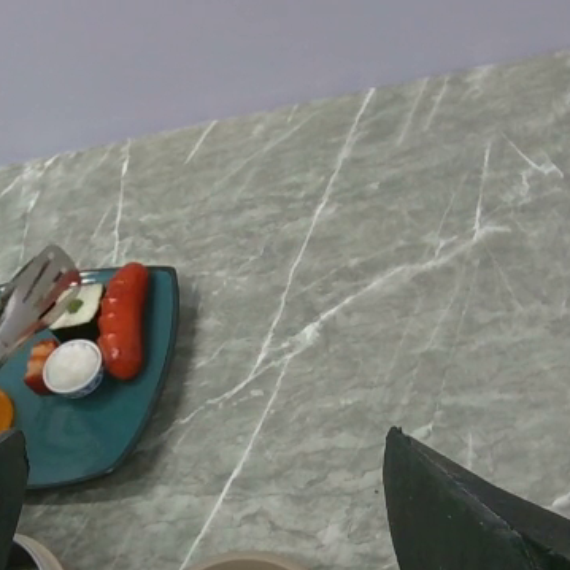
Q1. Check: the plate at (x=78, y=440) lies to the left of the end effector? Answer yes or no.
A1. Yes.

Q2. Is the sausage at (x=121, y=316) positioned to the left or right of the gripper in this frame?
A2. It's left for the sausage at (x=121, y=316).

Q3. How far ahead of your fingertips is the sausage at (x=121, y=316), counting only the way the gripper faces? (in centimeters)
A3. Approx. 22.3 centimeters.

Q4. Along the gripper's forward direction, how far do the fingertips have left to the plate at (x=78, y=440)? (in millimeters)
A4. Approx. 145 millimeters.

